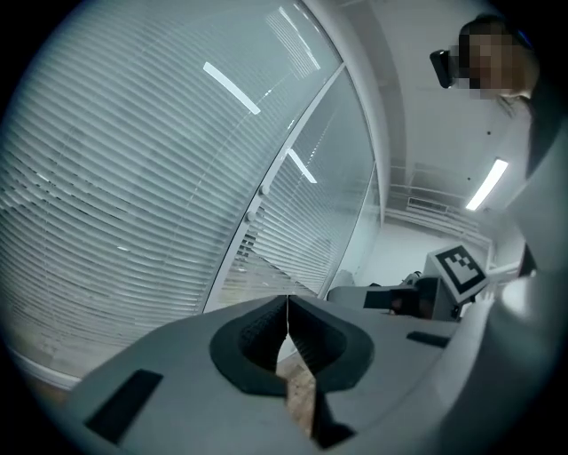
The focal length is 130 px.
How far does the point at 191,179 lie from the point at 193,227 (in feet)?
0.49

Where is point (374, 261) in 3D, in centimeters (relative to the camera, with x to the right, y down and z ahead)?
(265.9, 100.3, 340.5)

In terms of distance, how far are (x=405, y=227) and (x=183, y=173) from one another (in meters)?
5.09

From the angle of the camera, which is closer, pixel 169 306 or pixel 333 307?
pixel 333 307

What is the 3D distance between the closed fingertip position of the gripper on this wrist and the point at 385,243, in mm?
4549

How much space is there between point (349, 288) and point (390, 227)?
471.7 cm

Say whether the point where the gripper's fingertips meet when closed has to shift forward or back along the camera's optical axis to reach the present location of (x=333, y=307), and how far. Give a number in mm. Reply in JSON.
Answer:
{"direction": "back", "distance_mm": 36}

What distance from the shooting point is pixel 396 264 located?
3.14m

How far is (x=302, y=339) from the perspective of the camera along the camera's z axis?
0.08 m

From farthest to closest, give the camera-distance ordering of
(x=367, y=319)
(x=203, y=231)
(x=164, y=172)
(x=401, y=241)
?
(x=401, y=241), (x=203, y=231), (x=164, y=172), (x=367, y=319)

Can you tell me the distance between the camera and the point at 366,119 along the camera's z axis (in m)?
1.17

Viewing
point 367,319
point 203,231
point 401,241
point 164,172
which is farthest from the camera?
point 401,241

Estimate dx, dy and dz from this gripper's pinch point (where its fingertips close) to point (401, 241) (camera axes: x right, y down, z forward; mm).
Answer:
(3559, 369, 3168)

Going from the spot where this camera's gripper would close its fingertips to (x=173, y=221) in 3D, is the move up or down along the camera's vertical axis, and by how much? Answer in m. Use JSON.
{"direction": "up", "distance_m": 0.070}

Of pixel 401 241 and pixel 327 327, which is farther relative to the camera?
pixel 401 241

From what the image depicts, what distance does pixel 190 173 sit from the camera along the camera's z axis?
1.105 ft

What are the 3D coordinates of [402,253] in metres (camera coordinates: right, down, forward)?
(3.503, 0.779, 3.155)

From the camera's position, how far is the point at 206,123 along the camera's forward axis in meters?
0.32

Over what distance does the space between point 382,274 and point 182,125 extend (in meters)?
4.59

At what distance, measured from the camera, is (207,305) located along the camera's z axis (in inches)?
18.11

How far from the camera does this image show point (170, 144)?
276mm

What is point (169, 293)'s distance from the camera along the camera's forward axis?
1.161ft

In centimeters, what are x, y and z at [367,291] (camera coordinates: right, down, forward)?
(9.1, 6.9, 12.3)

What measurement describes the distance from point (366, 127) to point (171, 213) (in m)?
2.02

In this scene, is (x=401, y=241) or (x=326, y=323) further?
(x=401, y=241)

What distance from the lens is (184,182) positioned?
330mm

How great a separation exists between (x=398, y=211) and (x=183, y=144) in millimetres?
4784
